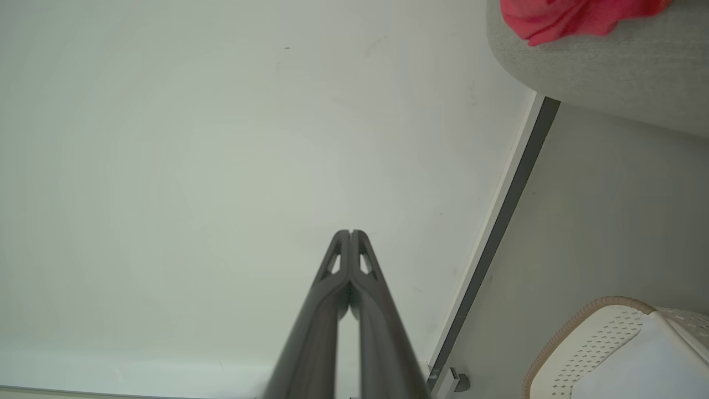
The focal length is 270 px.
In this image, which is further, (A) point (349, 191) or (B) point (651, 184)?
(A) point (349, 191)

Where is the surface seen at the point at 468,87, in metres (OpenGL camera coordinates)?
(0.240, 0.280, -0.547)

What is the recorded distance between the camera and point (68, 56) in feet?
1.56

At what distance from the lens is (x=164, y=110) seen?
0.54m

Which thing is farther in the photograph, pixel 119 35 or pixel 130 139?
pixel 130 139

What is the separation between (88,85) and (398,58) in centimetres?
60.9

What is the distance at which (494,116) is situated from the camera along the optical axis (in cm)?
57.8

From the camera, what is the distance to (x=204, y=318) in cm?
82.7

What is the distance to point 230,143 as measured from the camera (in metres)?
0.58

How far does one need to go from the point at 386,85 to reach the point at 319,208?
0.31 m

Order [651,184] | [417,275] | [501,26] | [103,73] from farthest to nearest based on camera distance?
1. [417,275]
2. [103,73]
3. [651,184]
4. [501,26]

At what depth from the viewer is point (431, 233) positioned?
71.6 cm

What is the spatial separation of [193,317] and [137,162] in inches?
19.34

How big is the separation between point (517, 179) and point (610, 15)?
1.860 feet

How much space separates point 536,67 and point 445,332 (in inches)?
33.37

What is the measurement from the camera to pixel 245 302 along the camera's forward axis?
80.2cm

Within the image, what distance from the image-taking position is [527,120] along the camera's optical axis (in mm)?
585

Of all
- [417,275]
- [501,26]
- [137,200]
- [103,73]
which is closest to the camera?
[501,26]

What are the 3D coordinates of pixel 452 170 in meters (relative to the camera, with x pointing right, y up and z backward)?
(0.235, 0.124, -0.633)

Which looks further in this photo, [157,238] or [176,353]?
[176,353]

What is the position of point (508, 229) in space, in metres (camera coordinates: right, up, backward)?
(0.436, -0.018, -0.744)

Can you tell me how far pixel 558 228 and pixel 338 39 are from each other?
60.3 cm

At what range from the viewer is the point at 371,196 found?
0.65 meters
